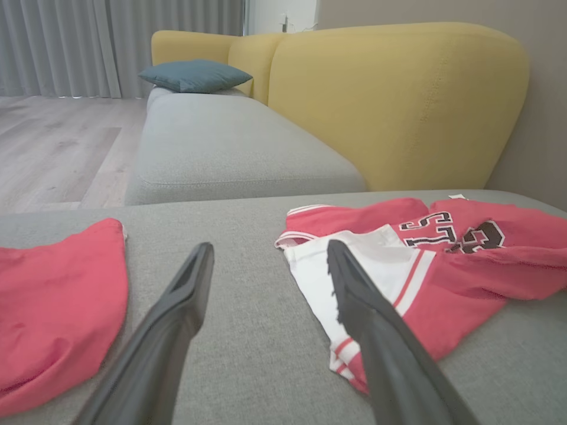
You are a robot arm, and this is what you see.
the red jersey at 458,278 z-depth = 10.7 inches
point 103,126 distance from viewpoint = 81.6 inches
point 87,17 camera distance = 108.2 inches
